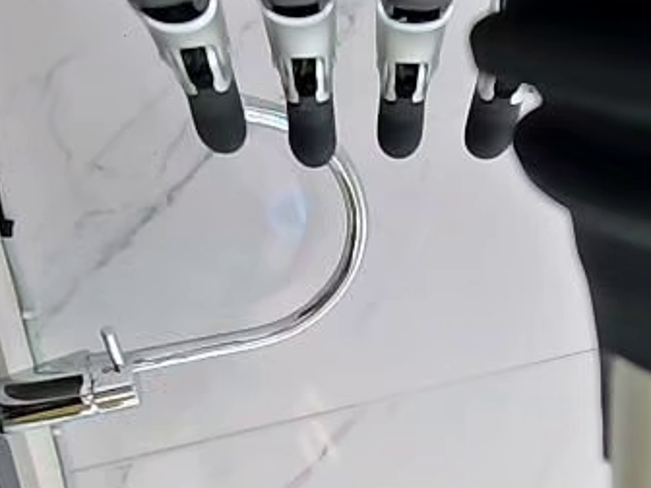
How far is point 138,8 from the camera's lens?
112mm

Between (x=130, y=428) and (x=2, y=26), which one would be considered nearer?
(x=2, y=26)

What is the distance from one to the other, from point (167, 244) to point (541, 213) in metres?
0.409

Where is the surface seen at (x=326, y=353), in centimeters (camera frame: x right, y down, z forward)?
(0.2, 11.9, 65.1)

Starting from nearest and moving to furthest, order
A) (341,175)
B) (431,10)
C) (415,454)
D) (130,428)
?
(431,10) < (341,175) < (130,428) < (415,454)

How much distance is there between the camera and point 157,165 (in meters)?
0.587

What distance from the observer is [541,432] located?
72.4 centimetres

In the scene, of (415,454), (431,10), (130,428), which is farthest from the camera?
(415,454)

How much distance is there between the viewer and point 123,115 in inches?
22.60

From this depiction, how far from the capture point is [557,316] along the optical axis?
700 millimetres

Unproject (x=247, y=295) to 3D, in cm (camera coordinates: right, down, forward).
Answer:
(-7.8, 5.2, 62.3)

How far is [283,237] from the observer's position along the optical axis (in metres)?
0.621

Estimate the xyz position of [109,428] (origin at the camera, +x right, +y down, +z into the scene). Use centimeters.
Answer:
(-21.1, 18.4, 61.6)

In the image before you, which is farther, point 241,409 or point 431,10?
point 241,409

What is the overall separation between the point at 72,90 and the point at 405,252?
0.350 m

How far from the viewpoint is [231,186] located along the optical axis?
0.603 meters

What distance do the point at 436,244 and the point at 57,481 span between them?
44.1 centimetres

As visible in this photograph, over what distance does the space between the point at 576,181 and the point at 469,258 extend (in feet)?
2.060

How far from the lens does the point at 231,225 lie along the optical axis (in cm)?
60.9

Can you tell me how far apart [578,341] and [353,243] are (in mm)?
355

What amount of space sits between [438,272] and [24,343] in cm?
40.8

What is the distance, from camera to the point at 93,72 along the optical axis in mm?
565
